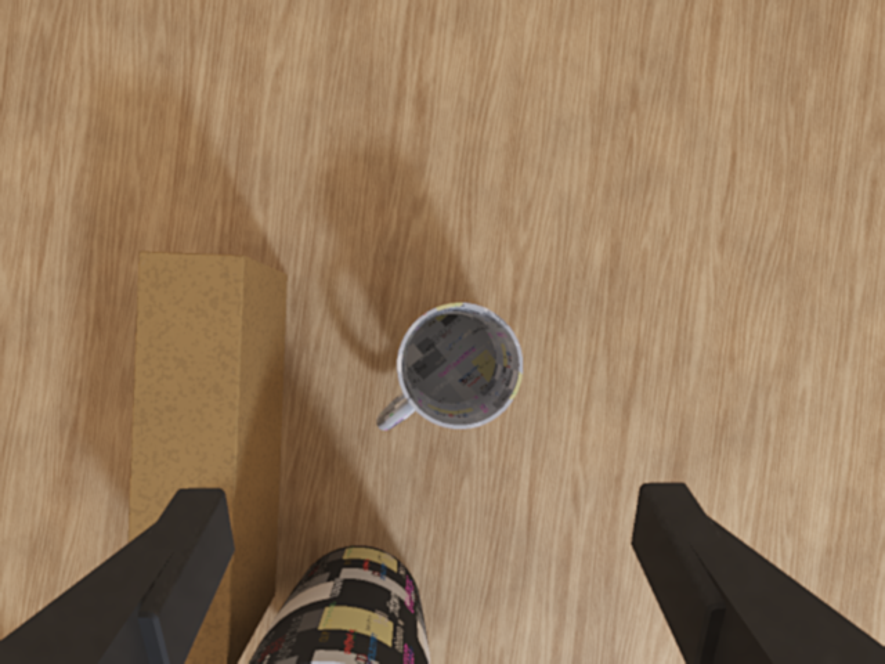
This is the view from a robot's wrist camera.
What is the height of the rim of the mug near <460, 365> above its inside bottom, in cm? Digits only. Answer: 9.1
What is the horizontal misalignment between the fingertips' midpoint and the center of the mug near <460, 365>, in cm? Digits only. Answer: 2.6
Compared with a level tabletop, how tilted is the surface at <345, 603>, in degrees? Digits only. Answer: 88
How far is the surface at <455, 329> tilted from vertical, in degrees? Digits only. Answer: 90
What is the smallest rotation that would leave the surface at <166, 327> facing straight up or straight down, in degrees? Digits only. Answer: 0
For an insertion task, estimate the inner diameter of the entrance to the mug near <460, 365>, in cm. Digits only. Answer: 6.8
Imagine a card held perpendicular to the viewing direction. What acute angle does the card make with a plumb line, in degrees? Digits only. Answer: 88
